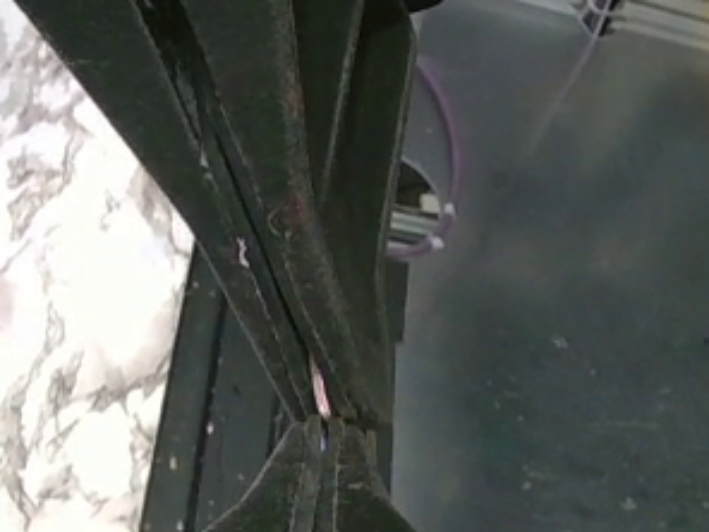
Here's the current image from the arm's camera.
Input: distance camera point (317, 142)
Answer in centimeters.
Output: About 15.0 cm.
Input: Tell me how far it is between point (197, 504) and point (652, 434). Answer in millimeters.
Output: They're about 332 mm apart.
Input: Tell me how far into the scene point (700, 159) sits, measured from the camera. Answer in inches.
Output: It's roughly 32.8 in from the lens.
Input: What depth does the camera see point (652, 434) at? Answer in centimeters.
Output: It's about 67.3 cm away.
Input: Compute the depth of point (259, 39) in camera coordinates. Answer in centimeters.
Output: I'd estimate 12.8 cm.
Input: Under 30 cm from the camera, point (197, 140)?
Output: Yes
